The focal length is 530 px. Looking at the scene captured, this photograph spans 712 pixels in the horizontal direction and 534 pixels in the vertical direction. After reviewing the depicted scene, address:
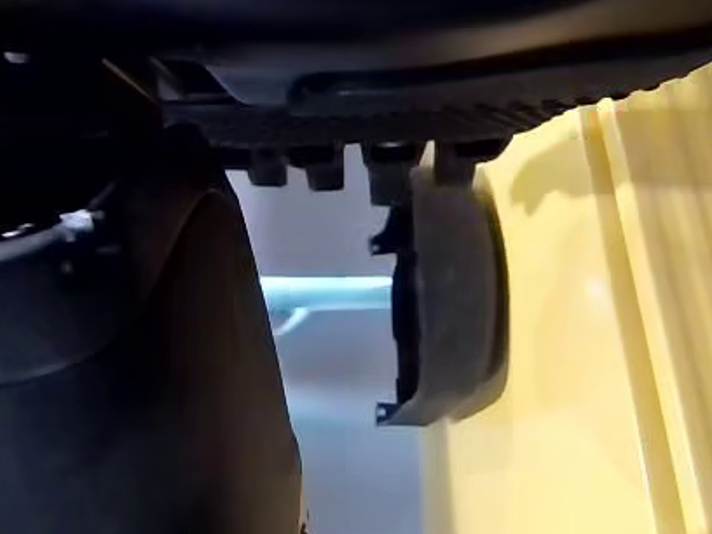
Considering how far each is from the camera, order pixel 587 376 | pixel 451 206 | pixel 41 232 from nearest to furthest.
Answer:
pixel 41 232 → pixel 587 376 → pixel 451 206

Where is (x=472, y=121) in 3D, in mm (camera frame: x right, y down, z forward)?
(18, -22, 82)

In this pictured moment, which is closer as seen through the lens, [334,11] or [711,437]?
[334,11]

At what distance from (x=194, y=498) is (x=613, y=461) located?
10.4 centimetres

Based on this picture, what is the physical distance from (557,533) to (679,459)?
6.7 centimetres

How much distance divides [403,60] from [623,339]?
0.297 ft

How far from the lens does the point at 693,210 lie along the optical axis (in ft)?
0.39

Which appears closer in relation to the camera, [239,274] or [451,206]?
[239,274]

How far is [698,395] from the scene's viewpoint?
11.0cm

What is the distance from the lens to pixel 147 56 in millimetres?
63

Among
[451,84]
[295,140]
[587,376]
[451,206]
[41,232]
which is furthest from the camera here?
[451,206]

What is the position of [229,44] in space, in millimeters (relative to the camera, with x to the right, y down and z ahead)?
(-15, -26, 59)

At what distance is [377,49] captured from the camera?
0.195 ft

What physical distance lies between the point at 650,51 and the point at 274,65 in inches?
1.73

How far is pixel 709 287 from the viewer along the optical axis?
0.11 metres

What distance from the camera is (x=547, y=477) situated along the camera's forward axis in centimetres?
17.0

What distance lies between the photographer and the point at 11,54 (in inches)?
2.39

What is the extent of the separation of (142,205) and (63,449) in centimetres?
2.5

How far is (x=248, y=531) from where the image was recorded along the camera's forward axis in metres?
0.07

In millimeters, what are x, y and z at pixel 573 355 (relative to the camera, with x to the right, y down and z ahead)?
(56, 23, 148)

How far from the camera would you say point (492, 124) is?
82mm

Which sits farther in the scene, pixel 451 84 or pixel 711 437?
pixel 711 437

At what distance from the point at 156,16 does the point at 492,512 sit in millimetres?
222
